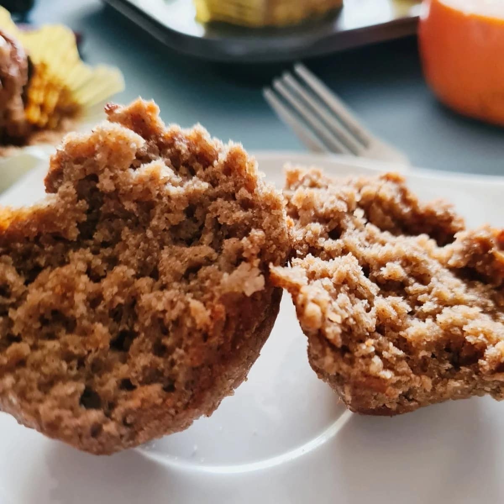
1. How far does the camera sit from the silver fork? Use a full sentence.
From the viewpoint of this photo, the silver fork is 27.4 cm away.
